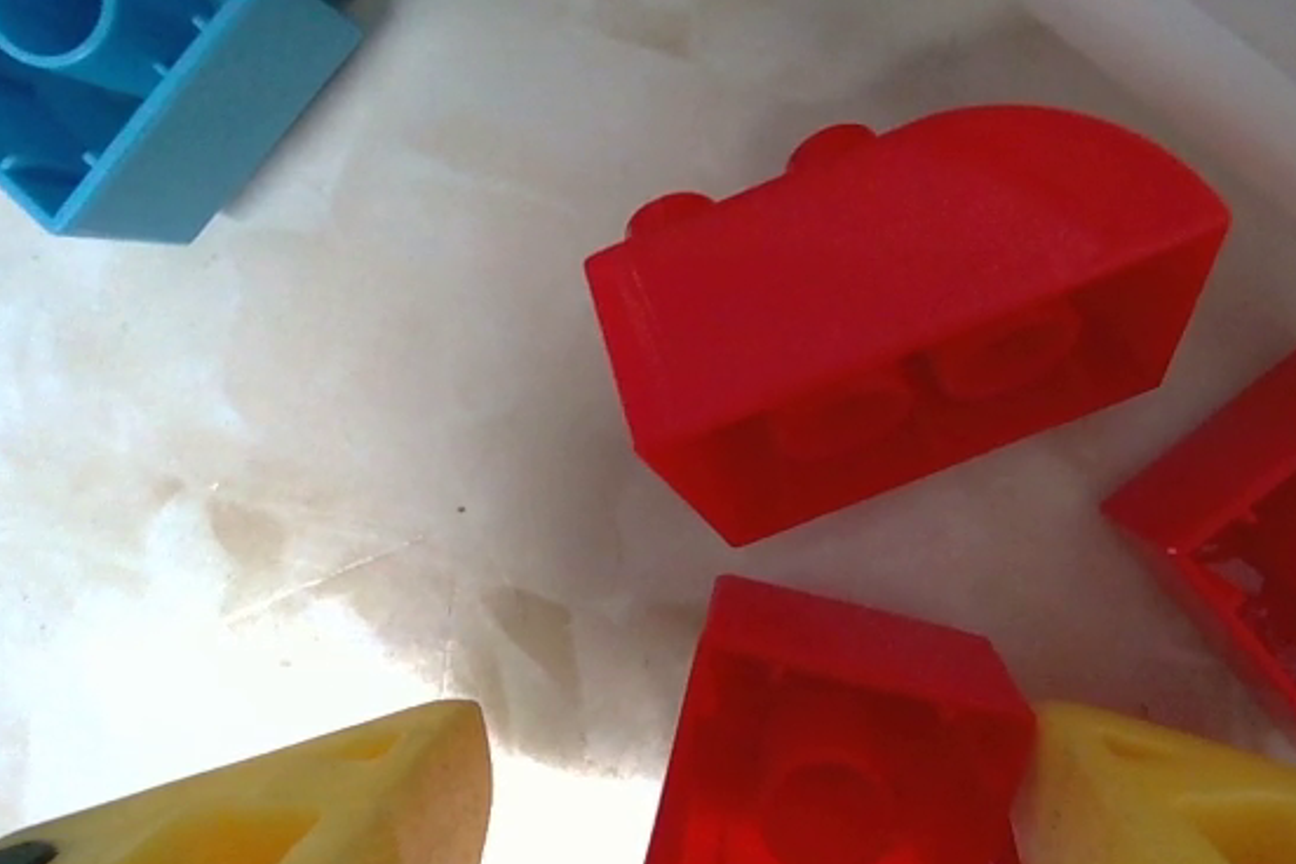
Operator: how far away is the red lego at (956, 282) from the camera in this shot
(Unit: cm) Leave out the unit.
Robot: 7.0
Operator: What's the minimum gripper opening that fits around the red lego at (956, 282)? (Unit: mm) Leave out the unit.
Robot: 47
